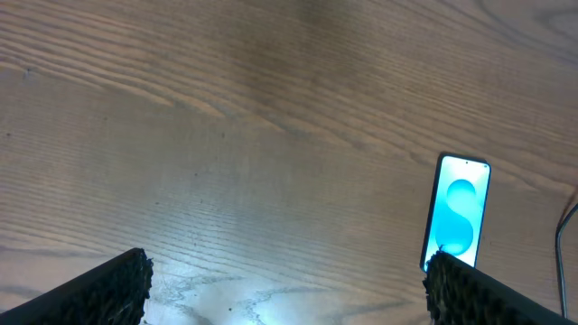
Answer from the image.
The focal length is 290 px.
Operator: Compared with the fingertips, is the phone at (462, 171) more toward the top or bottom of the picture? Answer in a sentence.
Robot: The phone at (462, 171) is closer to the top edge than the fingertips.
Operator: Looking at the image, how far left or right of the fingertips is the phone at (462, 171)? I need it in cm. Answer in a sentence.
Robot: It's 22.8 centimetres to the right.
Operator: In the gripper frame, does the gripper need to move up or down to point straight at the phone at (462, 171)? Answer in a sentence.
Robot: It's down.
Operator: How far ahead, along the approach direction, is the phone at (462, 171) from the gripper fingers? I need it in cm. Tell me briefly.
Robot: Close to 27.3 centimetres.
